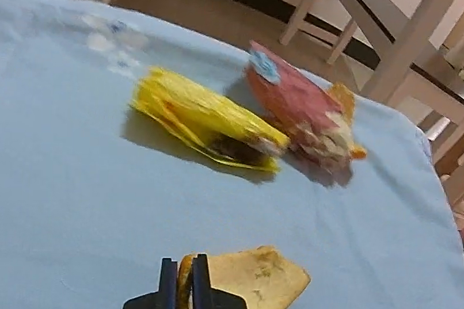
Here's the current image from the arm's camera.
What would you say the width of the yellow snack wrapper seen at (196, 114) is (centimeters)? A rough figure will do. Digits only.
3
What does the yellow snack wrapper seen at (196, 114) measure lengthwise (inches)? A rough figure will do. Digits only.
4
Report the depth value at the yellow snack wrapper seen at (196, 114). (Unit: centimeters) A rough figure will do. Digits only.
19
